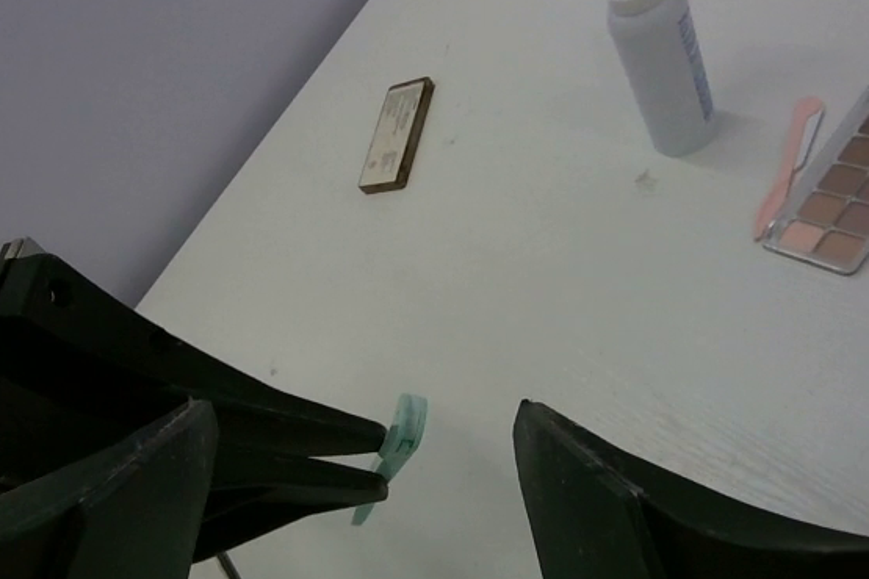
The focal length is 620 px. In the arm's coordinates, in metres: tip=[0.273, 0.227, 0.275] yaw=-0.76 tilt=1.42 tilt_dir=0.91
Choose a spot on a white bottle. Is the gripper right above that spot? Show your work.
White bottle: at (652, 28)
Where the gripper would land: (642, 568)
Gap right in the image ≈ 0.093 m
Gap up in the image ≈ 0.268 m
Image right, in the arm's axes = (cos(yaw), sin(yaw)) = (cos(-0.76), sin(-0.76)) = (0.725, -0.689)
Image up, in the arm's axes = (-sin(yaw), cos(yaw)) = (0.689, 0.725)
Move = gap right · image right + gap up · image up = 0.093 · (0.725, -0.689) + 0.268 · (0.689, 0.725) = (0.252, 0.130) m
Target = tip + move = (0.273, 0.227) + (0.252, 0.130) = (0.525, 0.357) m
Distance to move = √(0.252² + 0.130²) = 0.284 m
Lined up (within 0.02 m)? 0.284 ≥ 0.02, so no
